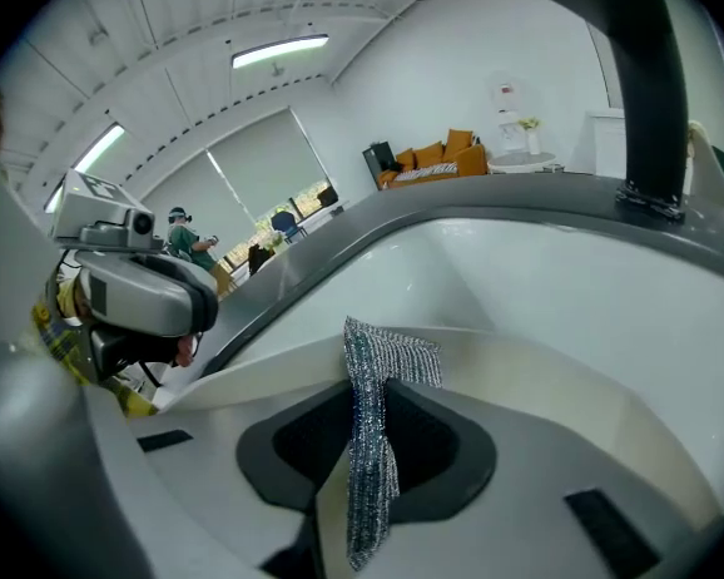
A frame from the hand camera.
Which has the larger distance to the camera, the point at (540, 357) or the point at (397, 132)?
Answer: The point at (397, 132)
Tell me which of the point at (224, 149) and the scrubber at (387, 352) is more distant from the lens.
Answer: The point at (224, 149)
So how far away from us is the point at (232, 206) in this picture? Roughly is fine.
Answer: 2667 millimetres
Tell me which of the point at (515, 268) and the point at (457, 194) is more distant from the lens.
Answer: The point at (457, 194)
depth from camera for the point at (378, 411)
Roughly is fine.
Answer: 97 millimetres
